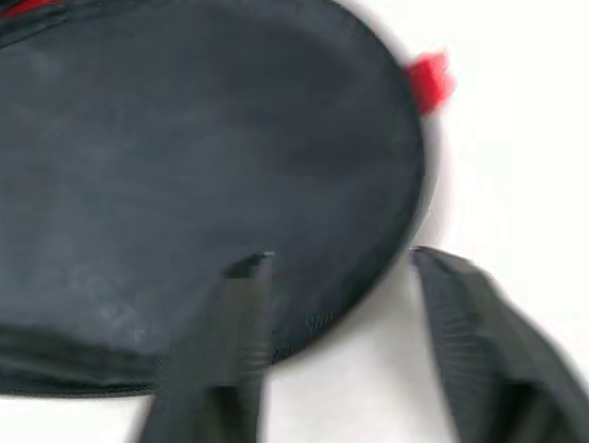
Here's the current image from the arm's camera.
The surface at x=388, y=114 — depth? Give it in cm.
Answer:
approximately 15.8 centimeters
So how far is the surface at x=167, y=8 from the surface at x=40, y=268? Give it in cm.
Answer:
approximately 12.0 centimeters
the surface at x=103, y=144 further than 40 centimeters from cam
Answer yes or no.
Answer:
no
Check: the surface at x=167, y=8 nearer than 10 centimeters to camera? Answer yes or no.
Answer:
no
What's the depth of the surface at x=327, y=304 in this frame? Give it in cm.
Answer:
approximately 12.9 centimeters
Which is nearest the camera out of the surface at x=40, y=268 and the surface at x=499, y=324?
Answer:
the surface at x=499, y=324
distance camera the surface at x=153, y=3
Give it in cm.
Answer:
approximately 18.4 centimeters
